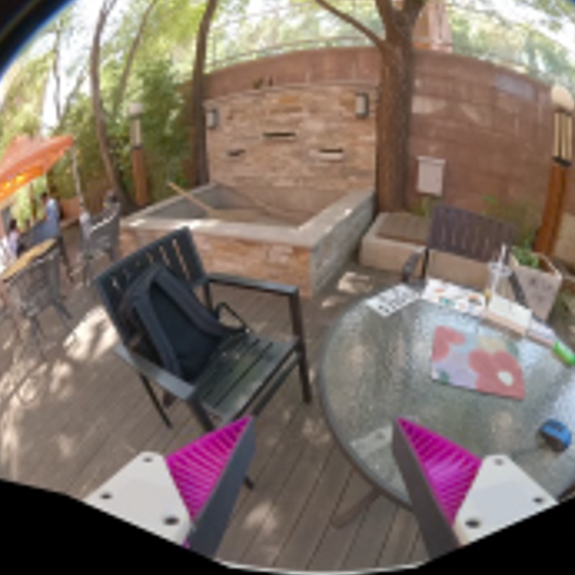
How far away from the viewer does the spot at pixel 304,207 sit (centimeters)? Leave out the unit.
377.5
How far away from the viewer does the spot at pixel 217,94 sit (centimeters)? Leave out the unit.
359.5
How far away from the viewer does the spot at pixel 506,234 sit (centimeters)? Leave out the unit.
118.3
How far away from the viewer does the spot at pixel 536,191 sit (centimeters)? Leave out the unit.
238.3
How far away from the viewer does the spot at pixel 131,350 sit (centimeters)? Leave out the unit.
92.5
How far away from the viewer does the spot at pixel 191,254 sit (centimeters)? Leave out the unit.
118.5
